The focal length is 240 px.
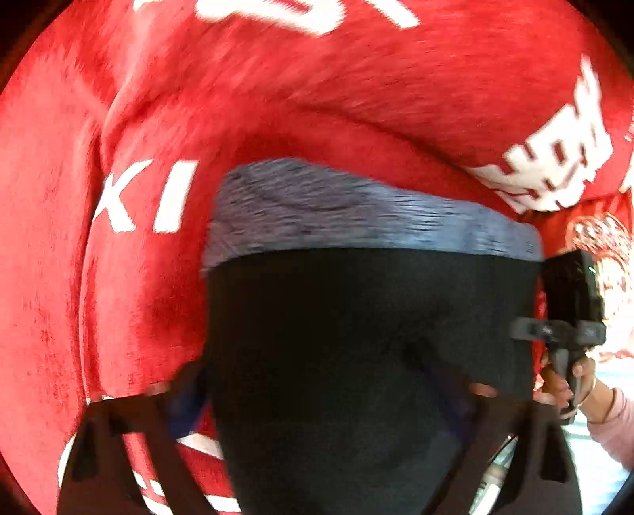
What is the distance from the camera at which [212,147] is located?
0.446 feet

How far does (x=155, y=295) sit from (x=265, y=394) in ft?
0.262

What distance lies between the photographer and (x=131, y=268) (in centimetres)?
11.0

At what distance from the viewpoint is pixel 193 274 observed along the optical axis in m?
0.125

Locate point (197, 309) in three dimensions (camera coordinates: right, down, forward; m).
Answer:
(-0.064, 0.022, 0.123)

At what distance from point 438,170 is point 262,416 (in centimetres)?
26.1

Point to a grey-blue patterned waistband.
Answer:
(357, 214)

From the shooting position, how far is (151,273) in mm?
115

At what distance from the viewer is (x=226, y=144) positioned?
0.139 meters

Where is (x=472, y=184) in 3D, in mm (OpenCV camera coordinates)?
(203, -111, 252)

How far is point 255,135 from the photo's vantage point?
0.146m

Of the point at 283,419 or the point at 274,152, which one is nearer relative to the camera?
the point at 283,419

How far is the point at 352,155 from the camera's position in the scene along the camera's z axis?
17.4 centimetres

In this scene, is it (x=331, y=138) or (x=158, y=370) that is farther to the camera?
(x=331, y=138)

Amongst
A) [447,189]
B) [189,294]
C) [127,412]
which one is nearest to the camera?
[127,412]

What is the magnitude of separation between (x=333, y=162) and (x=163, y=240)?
5.01 inches

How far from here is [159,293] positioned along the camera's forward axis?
115mm
